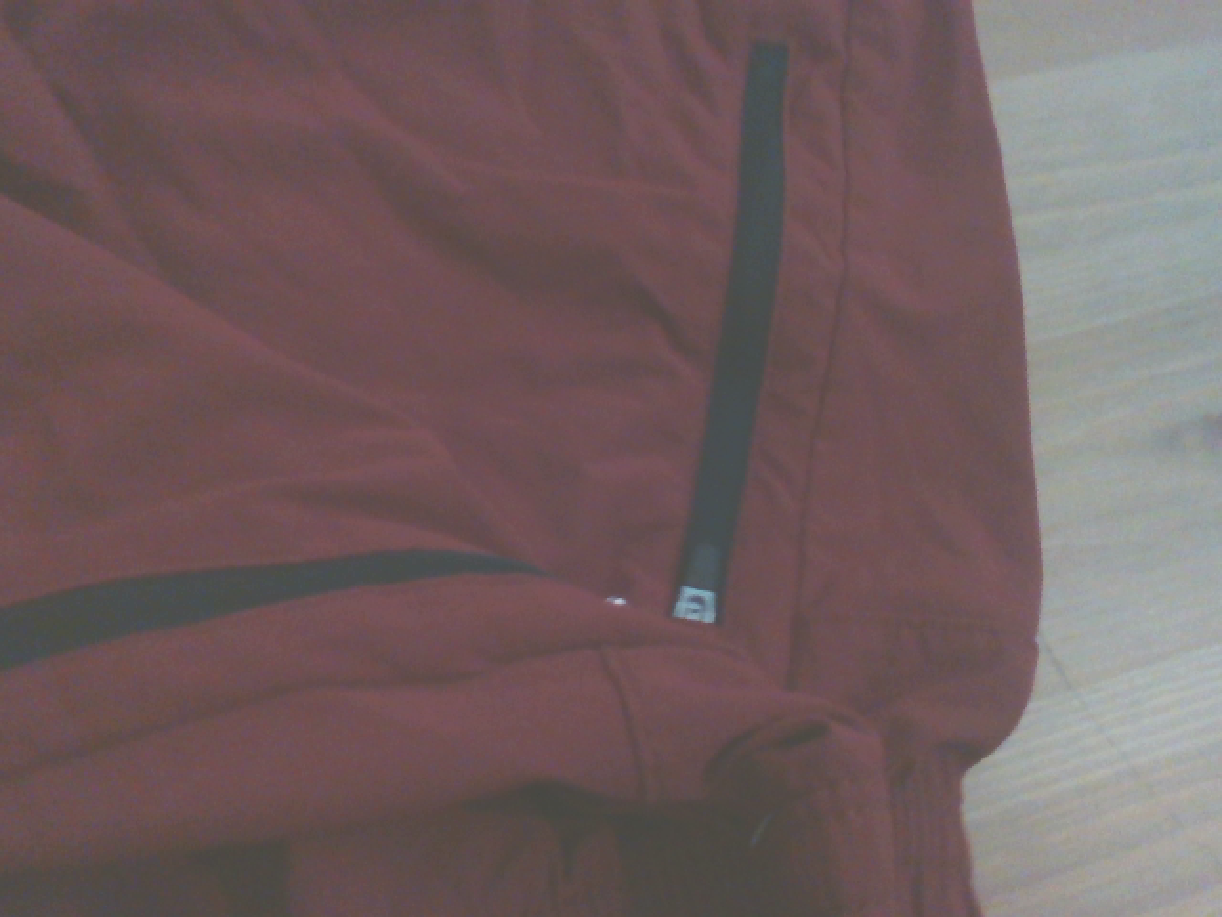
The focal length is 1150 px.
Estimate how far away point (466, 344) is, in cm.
24.2
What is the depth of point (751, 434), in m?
0.242
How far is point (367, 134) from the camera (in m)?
0.252
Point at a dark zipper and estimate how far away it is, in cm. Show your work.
Pixel: (760, 148)
Edges: (721, 330), (768, 337)
Size in pixels = √((768 − 721)² + (337 − 330)²) = 48 px
Physical size ≈ 1.0 cm
Distance = focal length × physical size ÷ size in pixels = 1150 × 1.0 ÷ 48 = 24.0 cm
